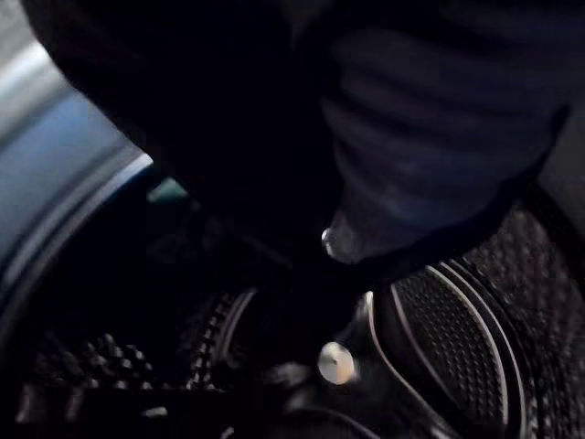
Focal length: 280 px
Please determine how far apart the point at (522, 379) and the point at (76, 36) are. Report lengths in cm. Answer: The real-world distance between the point at (522, 379) and the point at (76, 36) is approximately 52.3 cm.
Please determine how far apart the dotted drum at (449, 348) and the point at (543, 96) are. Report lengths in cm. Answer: The real-world distance between the dotted drum at (449, 348) and the point at (543, 96) is approximately 48.5 cm.
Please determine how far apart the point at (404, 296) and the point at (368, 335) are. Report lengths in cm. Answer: The real-world distance between the point at (404, 296) and the point at (368, 335) is approximately 9.4 cm.
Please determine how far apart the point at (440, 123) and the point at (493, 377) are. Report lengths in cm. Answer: The real-world distance between the point at (440, 123) and the point at (493, 377) is approximately 47.6 cm.
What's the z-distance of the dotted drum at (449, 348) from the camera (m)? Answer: Measured from the camera, the dotted drum at (449, 348) is 0.443 m away.
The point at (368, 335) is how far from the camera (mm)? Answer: The point at (368, 335) sits 498 mm from the camera.
